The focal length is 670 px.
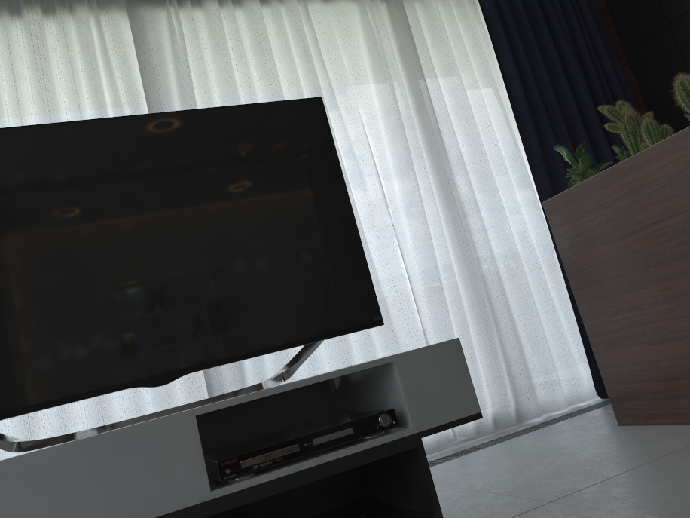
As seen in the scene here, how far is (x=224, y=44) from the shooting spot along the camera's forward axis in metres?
3.35

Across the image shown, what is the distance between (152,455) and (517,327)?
2.57 meters

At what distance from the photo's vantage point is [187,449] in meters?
1.43

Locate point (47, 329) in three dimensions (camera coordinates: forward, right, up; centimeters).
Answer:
(158, -70, -16)

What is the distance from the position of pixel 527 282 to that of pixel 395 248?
770 millimetres

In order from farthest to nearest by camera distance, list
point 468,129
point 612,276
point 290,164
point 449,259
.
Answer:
point 468,129 → point 449,259 → point 612,276 → point 290,164

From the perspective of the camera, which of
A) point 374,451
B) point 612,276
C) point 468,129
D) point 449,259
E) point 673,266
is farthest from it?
point 468,129

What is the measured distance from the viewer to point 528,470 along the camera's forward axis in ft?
7.93

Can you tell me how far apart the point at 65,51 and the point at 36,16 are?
0.68 feet

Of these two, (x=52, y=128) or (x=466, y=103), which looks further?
(x=466, y=103)

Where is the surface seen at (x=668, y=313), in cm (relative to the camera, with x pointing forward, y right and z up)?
(242, 116, -19)

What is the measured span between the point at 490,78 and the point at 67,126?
2.79 metres

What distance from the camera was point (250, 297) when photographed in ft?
5.78

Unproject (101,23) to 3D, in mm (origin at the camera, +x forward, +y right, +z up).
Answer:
(3219, -1213, 1168)

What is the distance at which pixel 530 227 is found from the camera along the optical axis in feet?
12.5

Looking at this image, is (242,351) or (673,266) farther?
(673,266)

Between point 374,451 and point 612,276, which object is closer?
point 374,451

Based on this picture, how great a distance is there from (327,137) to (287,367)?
0.67 m

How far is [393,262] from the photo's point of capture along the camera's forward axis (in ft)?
11.2

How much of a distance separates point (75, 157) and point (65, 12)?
188 centimetres

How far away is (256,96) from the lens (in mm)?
3395

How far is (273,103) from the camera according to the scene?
1917 mm

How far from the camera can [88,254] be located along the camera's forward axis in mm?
1647
